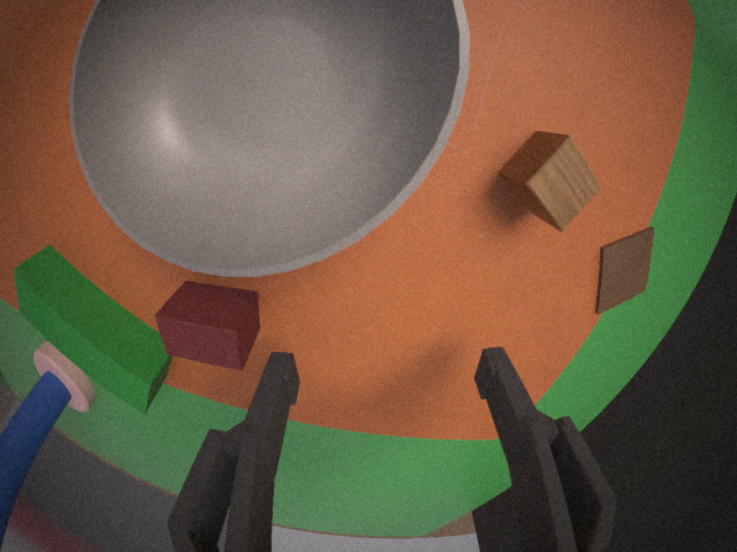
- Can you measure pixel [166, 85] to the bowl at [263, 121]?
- 5.2 cm
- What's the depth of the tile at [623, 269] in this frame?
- 14.8 cm
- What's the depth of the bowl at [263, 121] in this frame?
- 11.0 cm
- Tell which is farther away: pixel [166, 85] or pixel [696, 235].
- pixel [696, 235]
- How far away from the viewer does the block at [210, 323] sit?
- 12.3 cm
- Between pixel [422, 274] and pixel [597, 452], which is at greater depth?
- pixel [597, 452]
